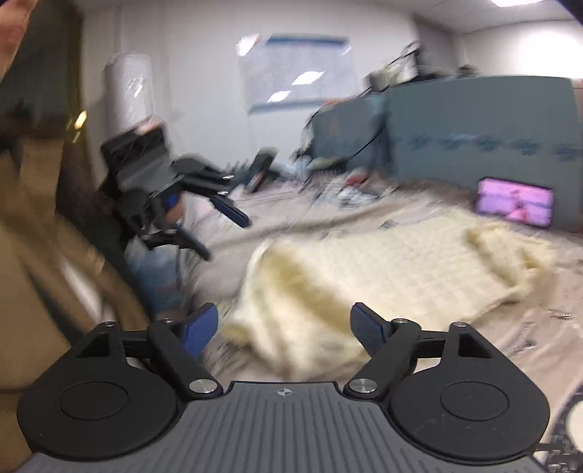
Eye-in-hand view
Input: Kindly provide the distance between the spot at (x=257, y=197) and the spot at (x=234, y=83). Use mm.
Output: 1776 millimeters.
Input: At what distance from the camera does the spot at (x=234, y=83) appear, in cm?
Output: 207.7 centimeters.
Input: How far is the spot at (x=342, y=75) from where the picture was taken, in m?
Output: 2.333 meters.
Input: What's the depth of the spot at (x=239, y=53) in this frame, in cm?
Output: 199.9 centimeters.
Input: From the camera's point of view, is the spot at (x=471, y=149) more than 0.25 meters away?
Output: Yes.
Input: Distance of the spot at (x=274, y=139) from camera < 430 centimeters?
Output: Yes.
